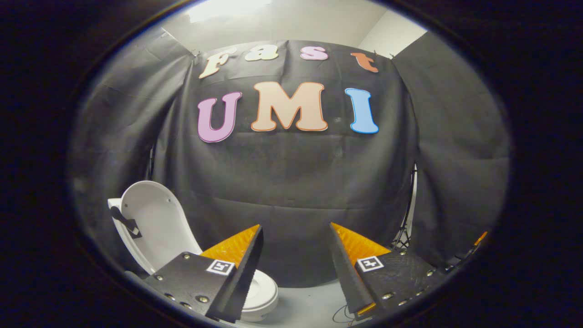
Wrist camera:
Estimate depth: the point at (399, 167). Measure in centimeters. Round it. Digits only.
67

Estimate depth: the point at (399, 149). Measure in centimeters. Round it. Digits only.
67

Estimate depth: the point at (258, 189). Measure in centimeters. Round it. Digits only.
68

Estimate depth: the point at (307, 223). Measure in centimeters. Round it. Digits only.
64

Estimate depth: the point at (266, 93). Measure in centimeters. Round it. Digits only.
66

